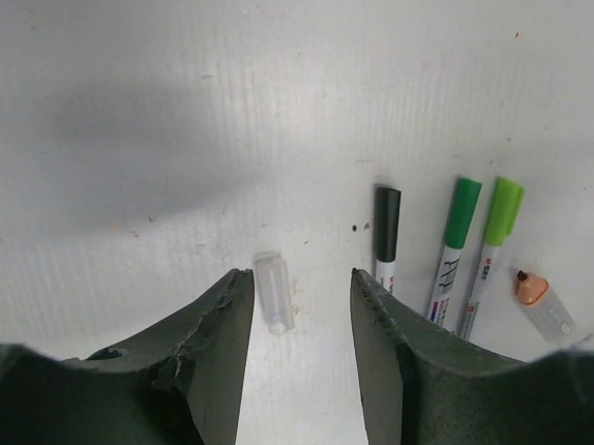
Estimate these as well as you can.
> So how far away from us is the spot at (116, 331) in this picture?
190 millimetres
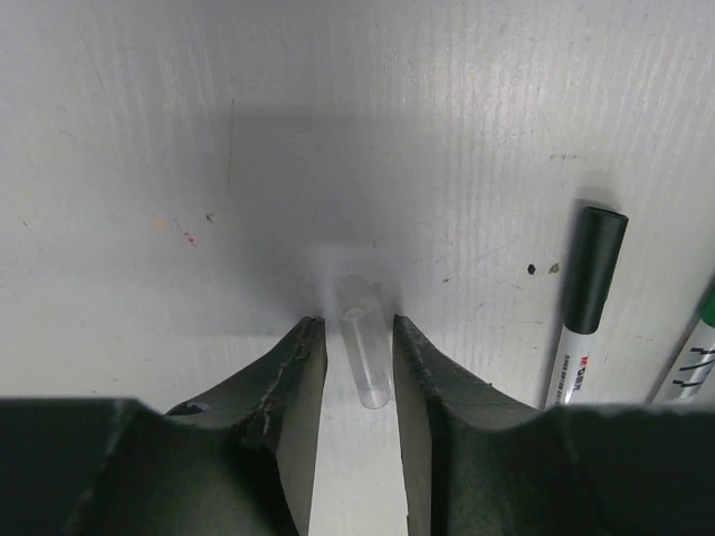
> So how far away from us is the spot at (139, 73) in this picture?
113 millimetres
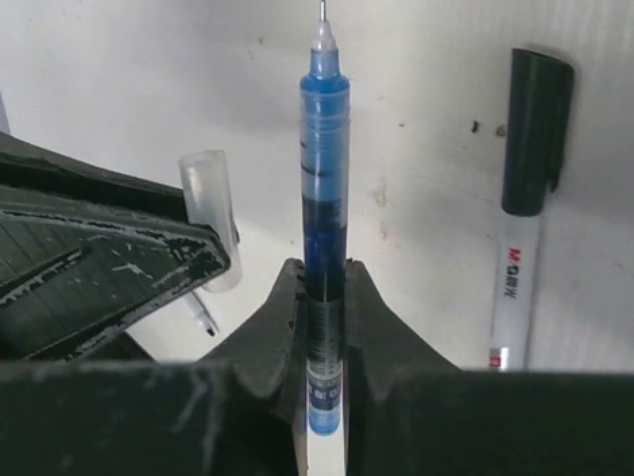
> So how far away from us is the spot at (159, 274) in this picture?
141 millimetres
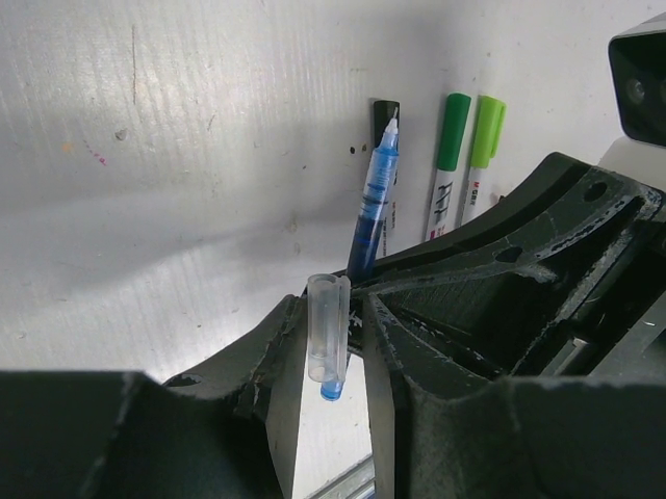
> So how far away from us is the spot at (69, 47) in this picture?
122 millimetres
